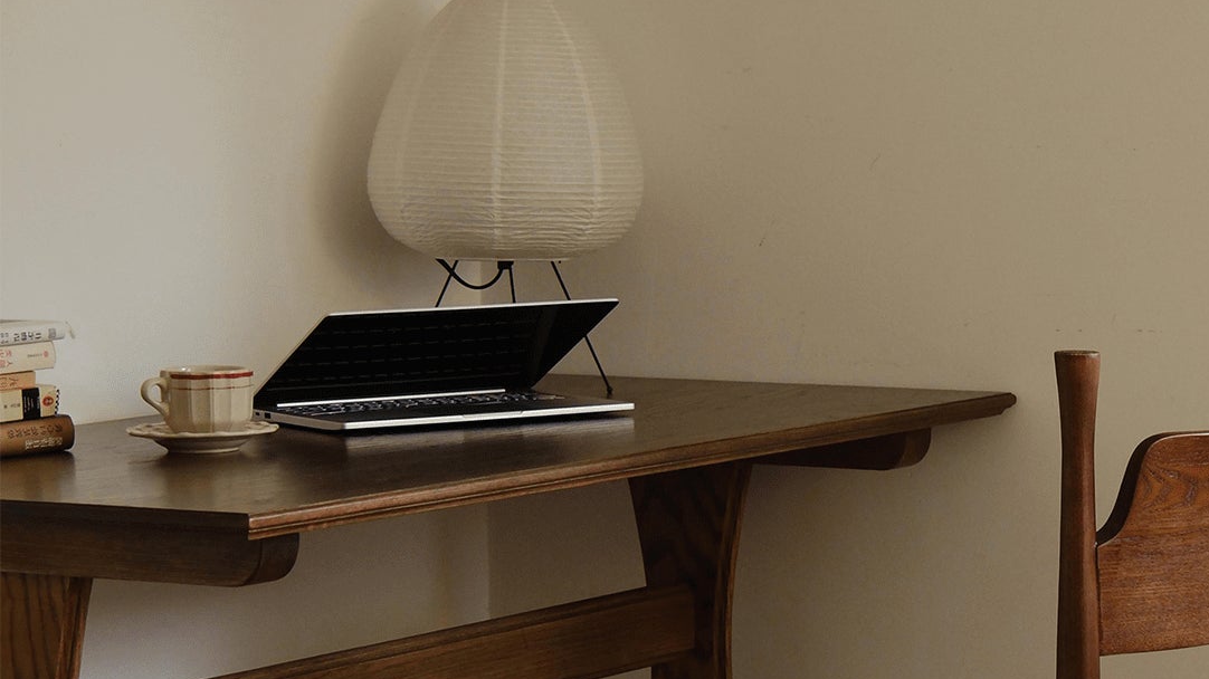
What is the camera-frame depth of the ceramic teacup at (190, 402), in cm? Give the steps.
Edge pixels: (140, 397), (252, 397)
Actual size across the line of sight ≈ 10.6 cm
Size in pixels = 252 - 140 = 112 px
Focal length ≈ 4440 px
Distance from the camera = focal length * actual size / size in pixels = 4440 * 10.6 / 112 = 420.2 cm
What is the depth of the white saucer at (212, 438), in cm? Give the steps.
Edge pixels: (128, 433), (279, 429)
Actual size across the line of sight ≈ 14.5 cm
Size in pixels = sqrt((279 - 128)^2 + (433 - 429)^2) = 151 px
Distance from the camera = focal length * actual size / size in pixels = 4440 * 14.5 / 151 = 426.4 cm
